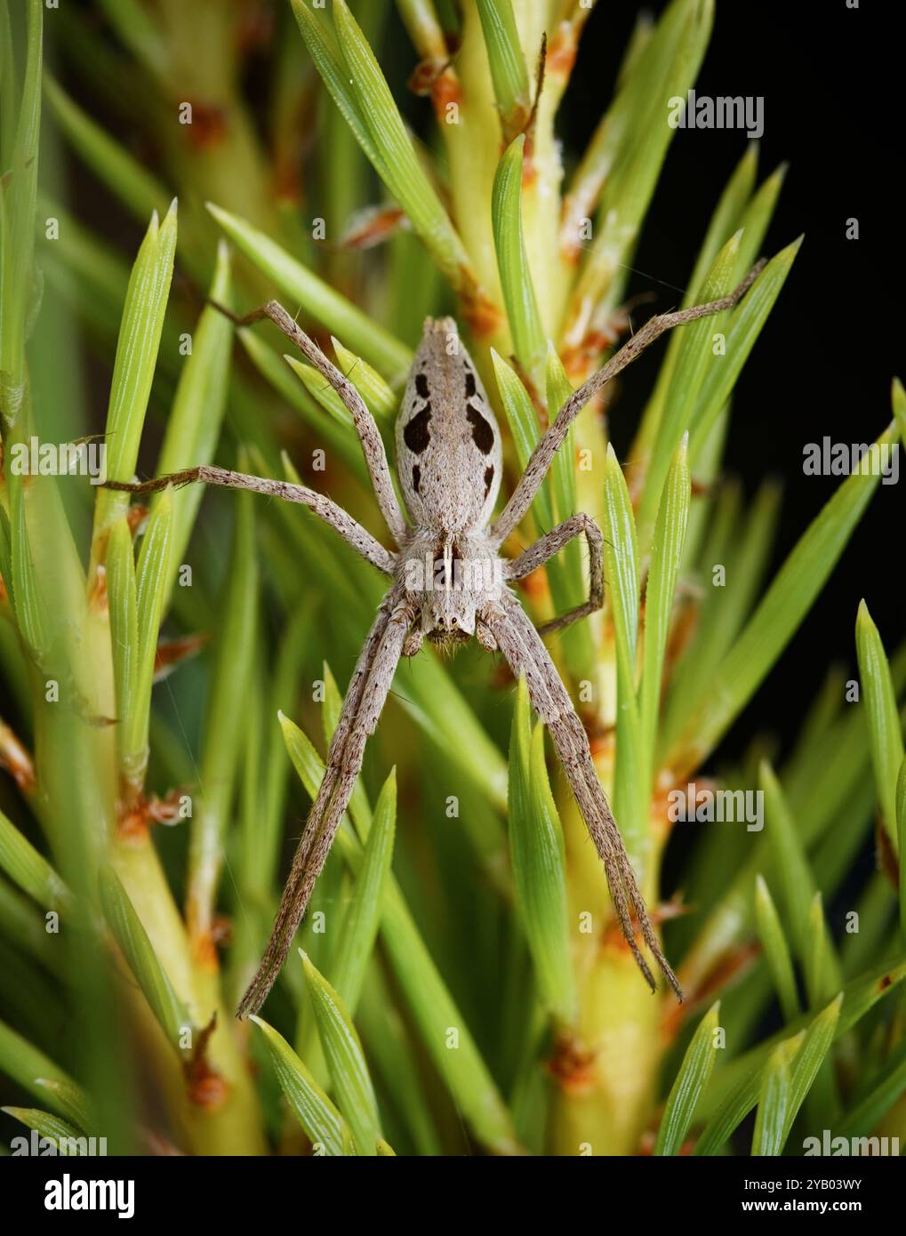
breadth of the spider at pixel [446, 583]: 0.019 m.
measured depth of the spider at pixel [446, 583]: 0.059 m.
